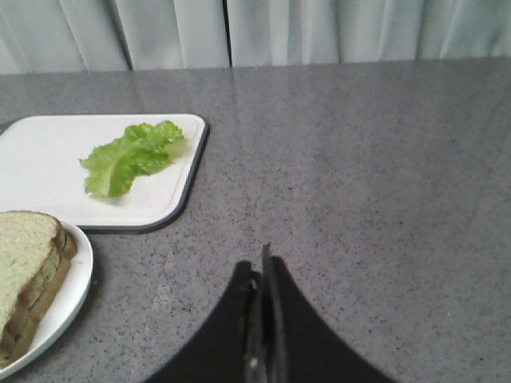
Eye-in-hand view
If the bread @ (37, 250) were shoved sideways into the lettuce @ (139, 153), which side of the bread @ (37, 250) would take the hit, right or left, as the camera sees it?
Answer:
Right.
Scanning the image from right to left, is the bread @ (37, 250) passed before the lettuce @ (139, 153)?
Answer:
No.
Suppose two copies of the plate @ (69, 298) slid sideways at the same speed in opposite directions. Which way, left or right, is the one that exits the photo last going?
Answer:
Right.
